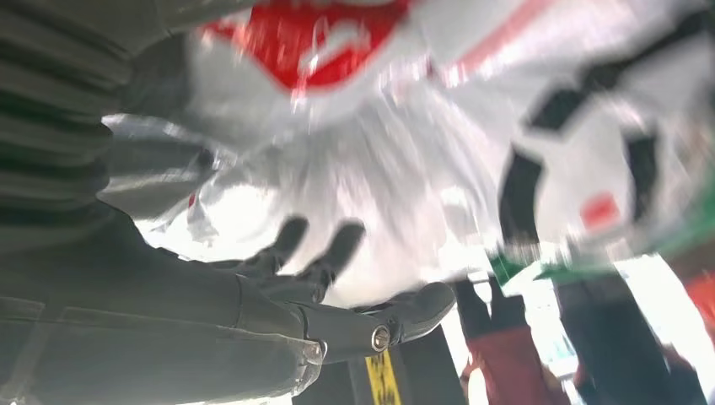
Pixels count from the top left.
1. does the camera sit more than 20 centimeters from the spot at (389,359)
yes
